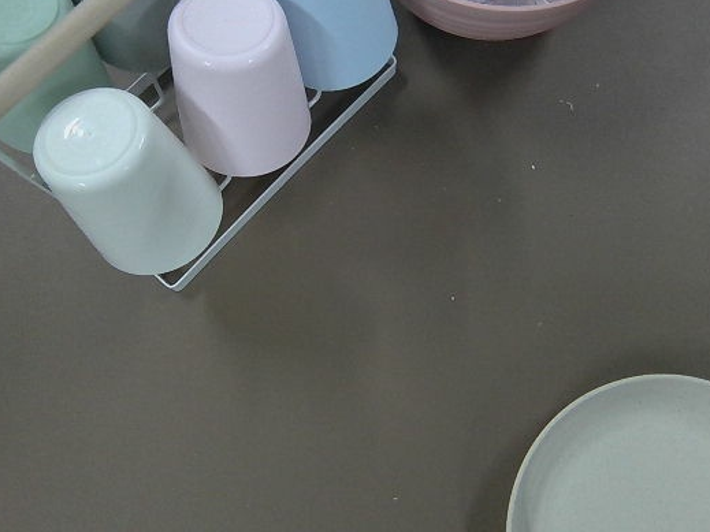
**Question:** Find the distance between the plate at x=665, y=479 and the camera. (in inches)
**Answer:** 15.9

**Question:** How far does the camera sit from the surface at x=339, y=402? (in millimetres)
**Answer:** 420

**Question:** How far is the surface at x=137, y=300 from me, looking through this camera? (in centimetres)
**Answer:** 43.8

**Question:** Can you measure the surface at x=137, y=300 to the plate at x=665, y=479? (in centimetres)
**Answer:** 36.5

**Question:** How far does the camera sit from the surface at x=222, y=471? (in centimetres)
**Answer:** 41.4

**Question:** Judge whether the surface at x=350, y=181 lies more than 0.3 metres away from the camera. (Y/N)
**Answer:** Y

